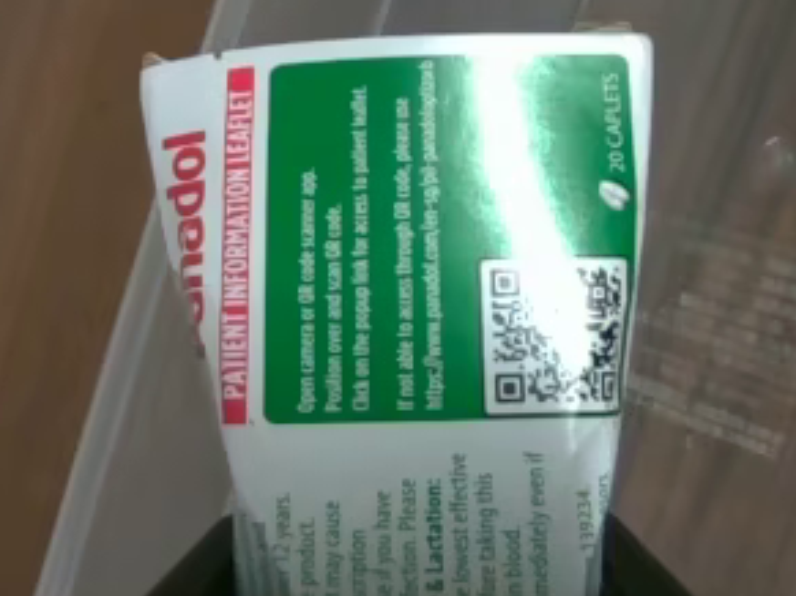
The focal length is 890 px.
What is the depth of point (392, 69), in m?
0.085
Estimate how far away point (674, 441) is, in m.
0.193
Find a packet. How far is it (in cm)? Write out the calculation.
Position in the image: (403, 176)
Opposite edges: (211, 382), (622, 382)
Apparent size = 622 − 211 = 411 px
Physical size ≈ 3.8 cm
Depth = focal length × physical size / apparent size = 890 × 3.8 / 411 = 8.2 cm
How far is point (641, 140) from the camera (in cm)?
8.5
